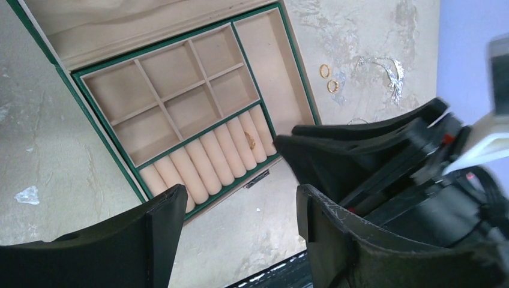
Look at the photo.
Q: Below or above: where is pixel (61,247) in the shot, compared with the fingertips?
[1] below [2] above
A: 1
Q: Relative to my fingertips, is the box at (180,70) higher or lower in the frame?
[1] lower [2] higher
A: 2
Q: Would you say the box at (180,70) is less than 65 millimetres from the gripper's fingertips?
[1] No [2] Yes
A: 1
